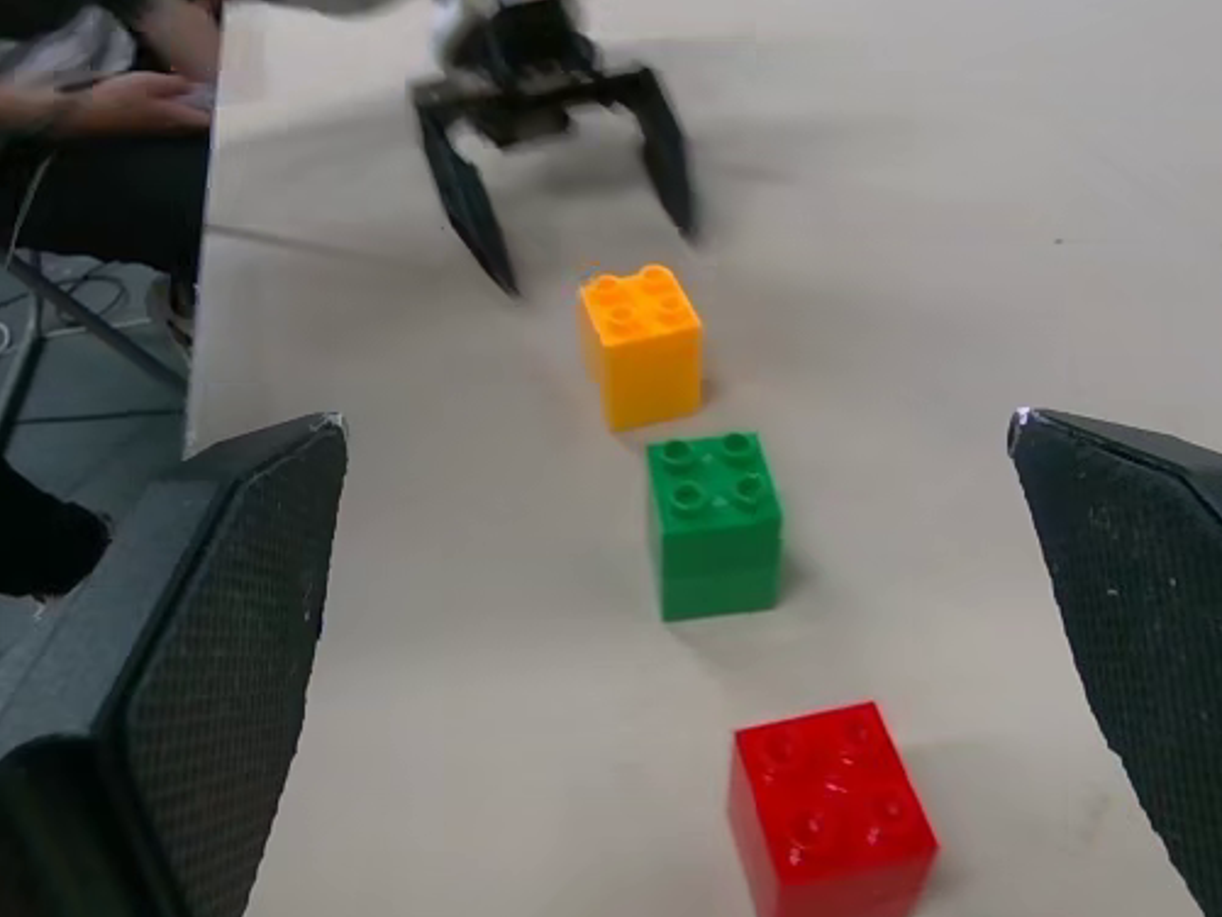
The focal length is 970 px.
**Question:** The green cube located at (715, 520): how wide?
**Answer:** 3.1 cm.

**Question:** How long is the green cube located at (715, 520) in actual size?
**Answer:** 4.5 cm.

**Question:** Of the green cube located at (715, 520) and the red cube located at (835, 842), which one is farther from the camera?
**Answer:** The green cube.

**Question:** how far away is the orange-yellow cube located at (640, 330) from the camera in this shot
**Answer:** 28.8 cm.

